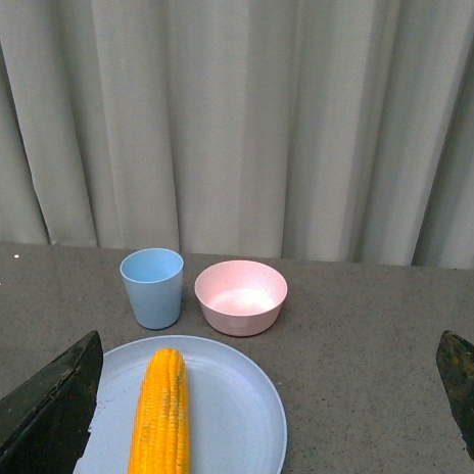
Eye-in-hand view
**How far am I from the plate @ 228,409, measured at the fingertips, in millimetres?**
332 mm

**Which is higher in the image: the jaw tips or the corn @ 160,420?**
the jaw tips

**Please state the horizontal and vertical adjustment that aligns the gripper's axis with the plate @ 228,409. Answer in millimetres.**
left by 9 mm, down by 269 mm

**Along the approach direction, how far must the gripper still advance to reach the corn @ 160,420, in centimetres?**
14.3 cm

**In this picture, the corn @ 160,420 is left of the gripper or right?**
left

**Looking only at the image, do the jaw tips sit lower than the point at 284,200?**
yes

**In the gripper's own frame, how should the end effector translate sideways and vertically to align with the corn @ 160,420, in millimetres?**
left by 64 mm, down by 219 mm

